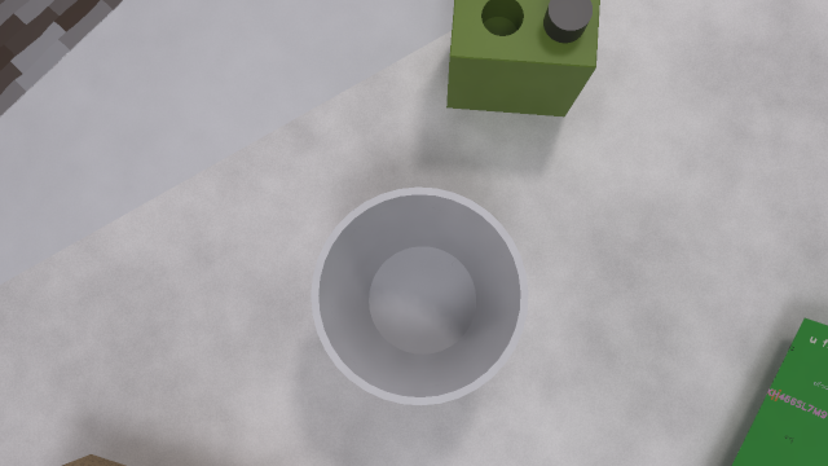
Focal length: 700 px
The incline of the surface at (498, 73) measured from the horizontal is 90 deg.
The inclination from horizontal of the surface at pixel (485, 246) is 80 deg.
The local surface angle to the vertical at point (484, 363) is 10 deg.
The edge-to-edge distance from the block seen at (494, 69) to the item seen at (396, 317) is 5.9 cm.
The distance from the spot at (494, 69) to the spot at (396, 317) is 12.9 cm.
